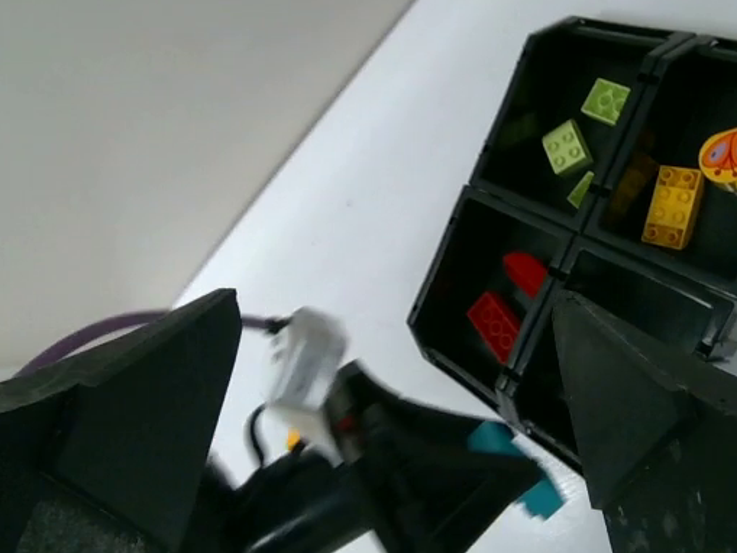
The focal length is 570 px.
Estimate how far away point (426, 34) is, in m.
0.688
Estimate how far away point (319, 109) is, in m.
0.786
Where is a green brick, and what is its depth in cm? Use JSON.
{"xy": [608, 97], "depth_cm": 49.2}
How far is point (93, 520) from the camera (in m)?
0.084
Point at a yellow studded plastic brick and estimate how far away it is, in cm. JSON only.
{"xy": [679, 188], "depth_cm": 44.6}
